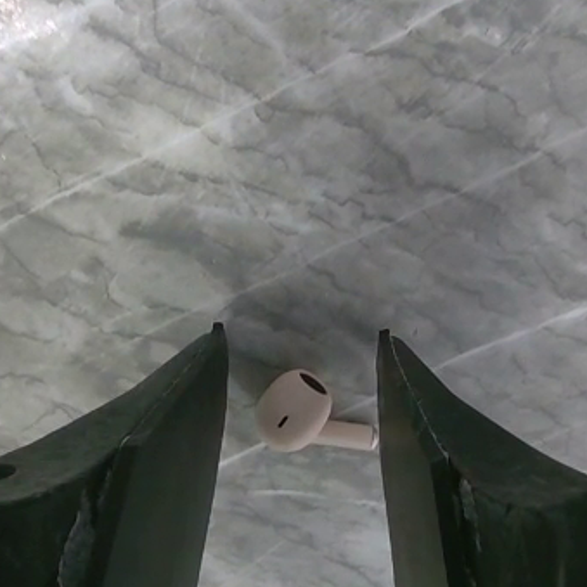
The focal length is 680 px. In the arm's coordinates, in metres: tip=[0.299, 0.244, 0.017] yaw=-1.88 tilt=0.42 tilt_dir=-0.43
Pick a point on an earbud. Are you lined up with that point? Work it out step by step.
Earbud: pixel (293, 411)
Spot straight below the gripper: (298, 340)
Error right in the image ≈ -0.001 m
Error up in the image ≈ -0.015 m
Image right, in the arm's axes = (cos(yaw), sin(yaw)) = (cos(-1.88), sin(-1.88)) = (-0.304, -0.953)
Image up, in the arm's axes = (-sin(yaw), cos(yaw)) = (0.953, -0.304)
Move = error right * image right + error up * image up = -0.001 * (-0.304, -0.953) + (-0.015) * (0.953, -0.304) = (-0.014, 0.006) m
New position = tip + move = (0.299, 0.244) + (-0.014, 0.006) = (0.285, 0.250) m
Distance to move = sqrt((-0.014)^2 + 0.006^2) = 0.015 m
Lined up (within 0.02 m)? 0.015 < 0.02, so yes
